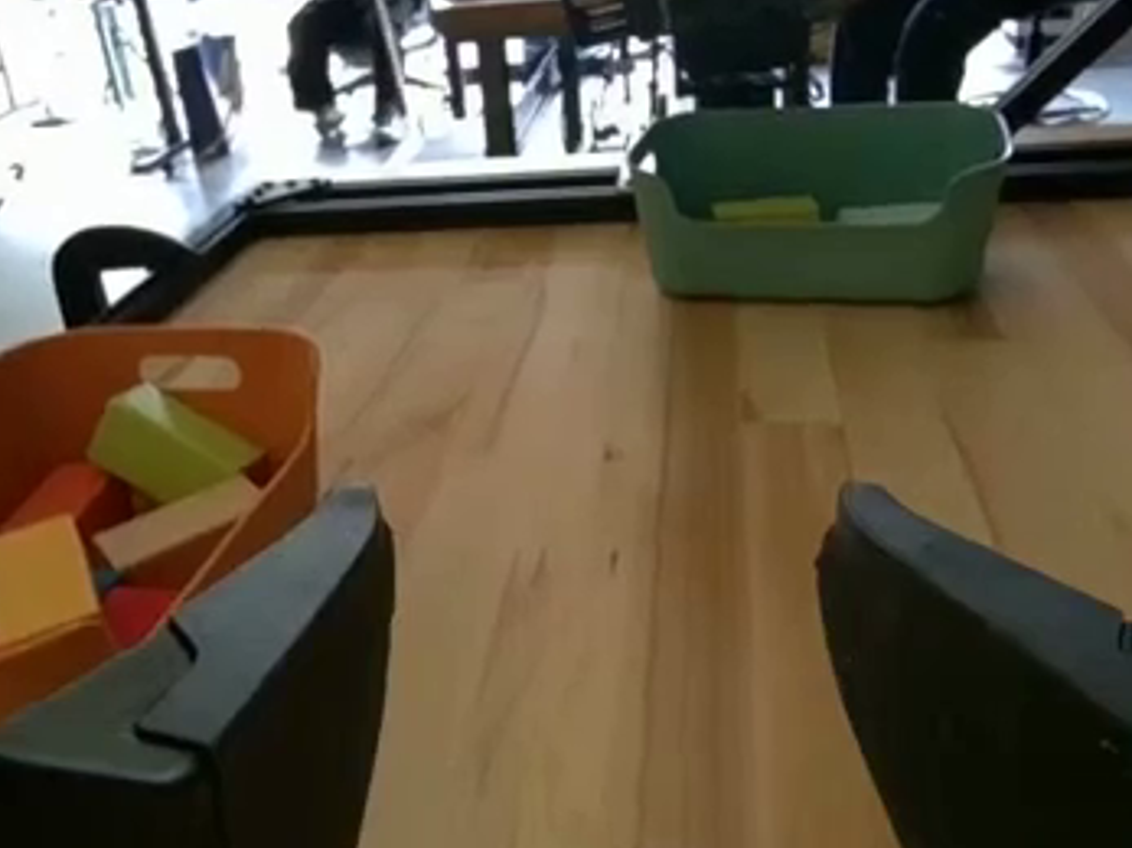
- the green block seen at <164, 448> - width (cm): 3.6
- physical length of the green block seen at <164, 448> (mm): 52
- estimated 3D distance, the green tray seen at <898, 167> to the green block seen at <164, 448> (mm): 389
